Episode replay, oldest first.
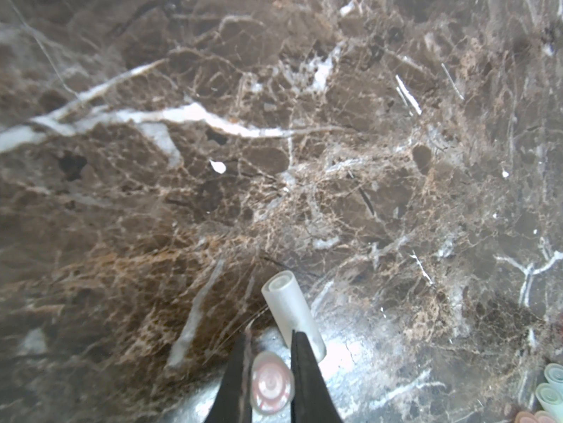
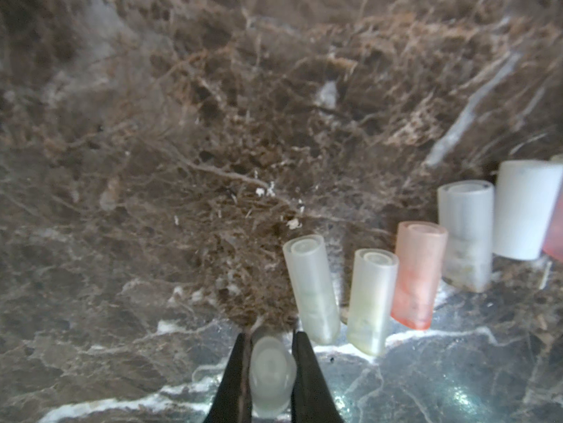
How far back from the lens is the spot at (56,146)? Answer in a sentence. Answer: Along the camera's viewing axis, the spot at (56,146) is 8 centimetres out.
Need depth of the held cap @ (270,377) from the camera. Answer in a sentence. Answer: The z-distance from the camera to the held cap @ (270,377) is 7 centimetres.
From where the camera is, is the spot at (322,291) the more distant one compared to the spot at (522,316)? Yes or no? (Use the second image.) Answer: No
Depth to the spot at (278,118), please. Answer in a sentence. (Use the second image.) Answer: The camera depth at the spot at (278,118) is 8 centimetres.
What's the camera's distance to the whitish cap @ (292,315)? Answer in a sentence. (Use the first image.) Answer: The camera's distance to the whitish cap @ (292,315) comes out to 10 centimetres.
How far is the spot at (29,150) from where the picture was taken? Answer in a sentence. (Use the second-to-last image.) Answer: The spot at (29,150) appears at a camera distance of 7 centimetres.
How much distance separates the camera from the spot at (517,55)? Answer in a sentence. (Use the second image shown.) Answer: Measured from the camera, the spot at (517,55) is 8 centimetres away.
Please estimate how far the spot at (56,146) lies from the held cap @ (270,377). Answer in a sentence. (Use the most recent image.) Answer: A string stretched from the spot at (56,146) to the held cap @ (270,377) would measure 10 centimetres.
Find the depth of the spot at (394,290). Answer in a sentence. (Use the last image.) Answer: Relative to the camera, the spot at (394,290) sits at a depth of 9 centimetres.
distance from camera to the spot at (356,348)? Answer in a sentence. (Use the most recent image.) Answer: In camera coordinates, the spot at (356,348) has a depth of 10 centimetres.
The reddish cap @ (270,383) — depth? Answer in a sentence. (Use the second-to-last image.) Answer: Along the camera's viewing axis, the reddish cap @ (270,383) is 7 centimetres out.
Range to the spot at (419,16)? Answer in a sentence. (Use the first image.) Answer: As far as I can tell, the spot at (419,16) is 15 centimetres from the camera.
